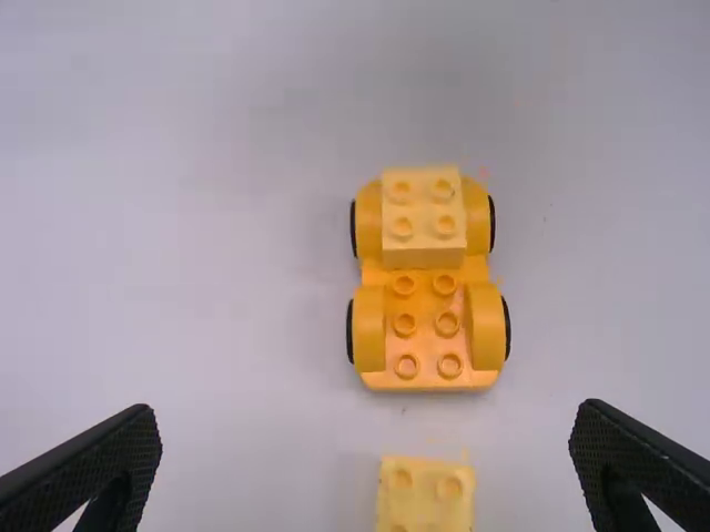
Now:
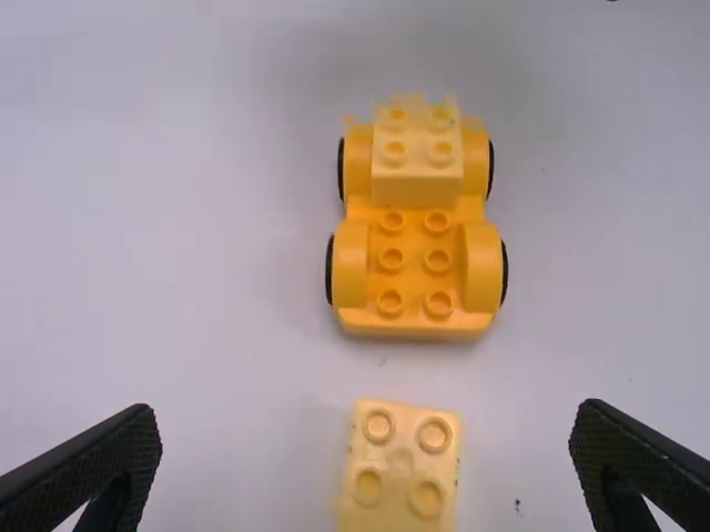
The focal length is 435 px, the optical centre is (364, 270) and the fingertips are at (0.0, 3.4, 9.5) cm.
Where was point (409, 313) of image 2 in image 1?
[424, 373]
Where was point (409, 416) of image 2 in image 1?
[430, 473]
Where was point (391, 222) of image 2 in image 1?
[402, 285]
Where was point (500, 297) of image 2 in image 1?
[505, 354]
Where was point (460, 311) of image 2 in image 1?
[470, 369]
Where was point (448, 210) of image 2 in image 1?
[454, 269]
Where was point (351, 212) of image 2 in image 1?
[365, 276]
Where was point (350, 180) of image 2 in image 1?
[362, 244]
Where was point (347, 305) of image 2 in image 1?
[368, 369]
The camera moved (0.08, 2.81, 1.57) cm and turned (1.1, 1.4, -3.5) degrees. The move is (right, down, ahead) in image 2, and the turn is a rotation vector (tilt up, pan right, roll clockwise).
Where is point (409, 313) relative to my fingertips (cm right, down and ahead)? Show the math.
Same point in image 1: (424, 373)
Lens distortion: small
Without the rotation = (424, 373) rotated by (-1.1, -1.4, 3.5) degrees = (407, 385)
Disparity in y = 385 - 313 = 72 px
Pixels from centre = 385 - 270 = 115 px
Depth = (focal length * move down - pixels from centre * move ahead) / disparity = (435 * 2.81 - 115 * 1.57) / 72 = (1222.35 - 180.55) / 72 = 1041.8 / 72 = 14.5 cm
Right of the camera = (x - centre x) * depth / focal length = (409 - 364) * 14.5 / 435 = 1.5 cm
Down from the camera = (y - centre y) * depth / focal length = (313 - 270) * 14.5 / 435 = 1.4 cm
Offset = (right, down, depth) - fingertips = (1.5, 1.4, 14.5) - (0.0, 3.4, 9.5) = (1.5, -2.0, 5.0) cm
Would closing now pinch that exact spot? no
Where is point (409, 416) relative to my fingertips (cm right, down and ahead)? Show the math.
Same point in image 1: (430, 473)
Lens distortion: small
Without the rotation = (430, 473) rotated by (-1.1, -1.4, 3.5) degrees = (407, 486)
Disparity in y = 486 - 416 = 70 px
Pixels from centre = 486 - 270 = 216 px
Depth = (focal length * move down - pixels from centre * move ahead) / disparity = (435 * 2.81 - 216 * 1.57) / 70 = (1222.35 - 339.12) / 70 = 883.23 / 70 = 12.6 cm
Right of the camera = (x - centre x) * depth / focal length = (409 - 364) * 12.6 / 435 = 1.3 cm
Down from the camera = (y - centre y) * depth / focal length = (416 - 270) * 12.6 / 435 = 4.2 cm
Offset = (right, down, depth) - fingertips = (1.3, 4.2, 12.6) - (0.0, 3.4, 9.5) = (1.3, 0.8, 3.1) cm
Would closing now pinch that exact spot? no
